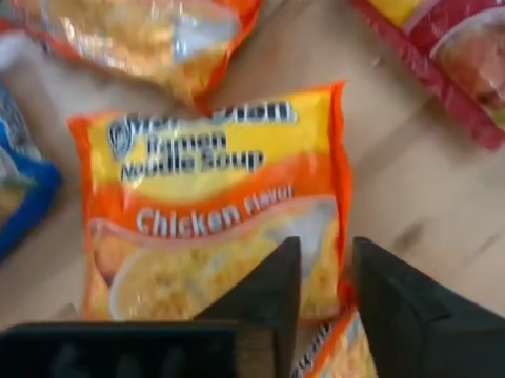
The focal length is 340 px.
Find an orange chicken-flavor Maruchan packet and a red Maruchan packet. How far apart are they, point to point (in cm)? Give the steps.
Orange chicken-flavor Maruchan packet: at (224, 183), depth ≈ 14.3 cm
Red Maruchan packet: at (502, 56), depth ≈ 15.3 cm
Offset across the image ≈ 13.6 cm
Depth offset = 15.3 - 14.3 = 1.0 cm
Total distance = √(offset across the image² + depth offset²) = √(13.6² + 1.0²) = 13.6 cm
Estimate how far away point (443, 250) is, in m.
0.17
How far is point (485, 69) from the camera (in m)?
0.15
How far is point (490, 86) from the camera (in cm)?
15.4
